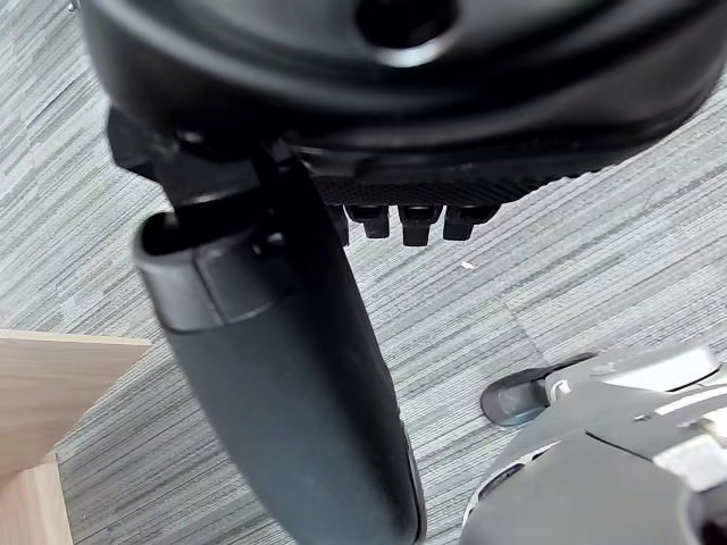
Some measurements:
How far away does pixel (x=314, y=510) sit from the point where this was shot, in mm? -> About 61 mm.
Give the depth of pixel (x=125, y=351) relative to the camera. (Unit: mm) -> About 668 mm.
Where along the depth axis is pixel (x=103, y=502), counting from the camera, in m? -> About 0.743 m.
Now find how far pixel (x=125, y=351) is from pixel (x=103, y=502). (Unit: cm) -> About 37.7 cm.
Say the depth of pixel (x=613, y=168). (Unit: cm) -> About 54.6 cm.
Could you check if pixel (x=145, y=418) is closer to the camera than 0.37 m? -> No.
